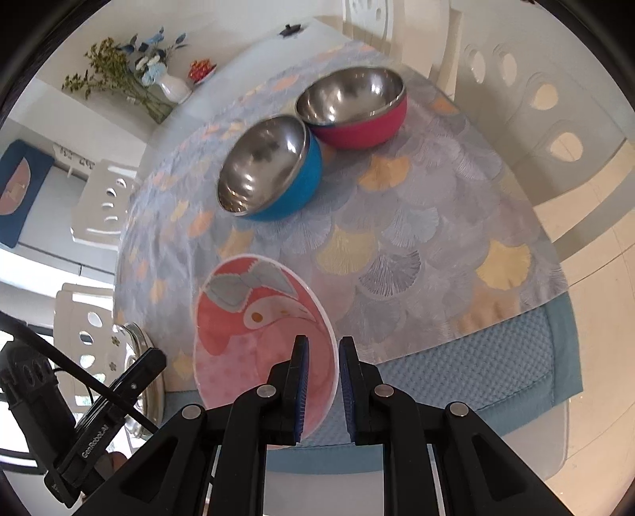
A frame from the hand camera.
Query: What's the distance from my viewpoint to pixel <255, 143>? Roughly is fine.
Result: 24cm
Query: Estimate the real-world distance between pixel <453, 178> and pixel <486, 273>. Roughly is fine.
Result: 10cm
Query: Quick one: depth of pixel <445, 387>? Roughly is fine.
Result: 16cm
